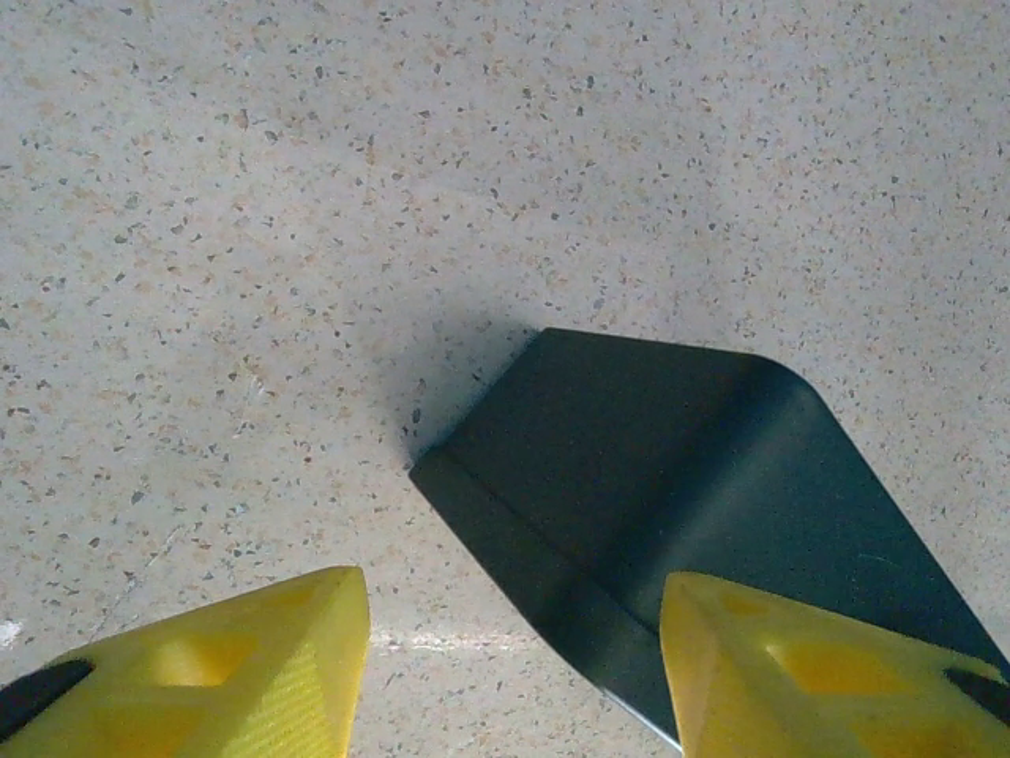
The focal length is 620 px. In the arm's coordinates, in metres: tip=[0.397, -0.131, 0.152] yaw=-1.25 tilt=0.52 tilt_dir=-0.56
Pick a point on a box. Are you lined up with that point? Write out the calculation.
Box: at (663, 474)
Where the gripper would land: (359, 420)
Error right in the picture ≈ 0.045 m
Error up in the picture ≈ 0.008 m, after correcting for the viewing angle (in raw pixels, the point is below the landing spot)
Picture right, in the arm's axes = (cos(yaw), sin(yaw)) = (cos(-1.25), sin(-1.25)) = (0.315, -0.949)
Picture up, in the arm's axes = (-sin(yaw), cos(yaw)) = (0.949, 0.315)
Move = error right · picture right + error up · picture up = 0.045 · (0.315, -0.949) + 0.008 · (0.949, 0.315) = (0.022, -0.040) m
Target = tip + move = (0.397, -0.131) + (0.022, -0.040) = (0.419, -0.171) m
Distance to move = √(0.022² + (-0.040)²) = 0.046 m
Lined up (within 0.02 m)? 0.046 ≥ 0.02, so no
